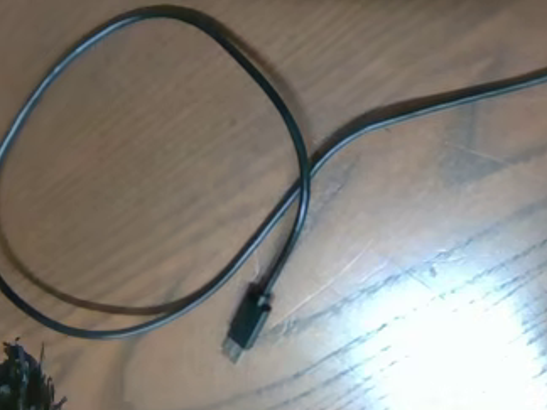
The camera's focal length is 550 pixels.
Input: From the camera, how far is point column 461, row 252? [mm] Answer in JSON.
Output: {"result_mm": 265}
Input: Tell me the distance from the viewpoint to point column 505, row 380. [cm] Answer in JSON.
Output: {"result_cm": 27.2}
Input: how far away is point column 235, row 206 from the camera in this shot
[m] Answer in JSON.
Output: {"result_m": 0.286}
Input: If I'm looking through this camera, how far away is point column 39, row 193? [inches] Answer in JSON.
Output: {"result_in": 12.2}
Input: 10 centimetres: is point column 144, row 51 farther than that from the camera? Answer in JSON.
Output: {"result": true}
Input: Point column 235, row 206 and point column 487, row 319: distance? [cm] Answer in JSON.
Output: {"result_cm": 13.9}
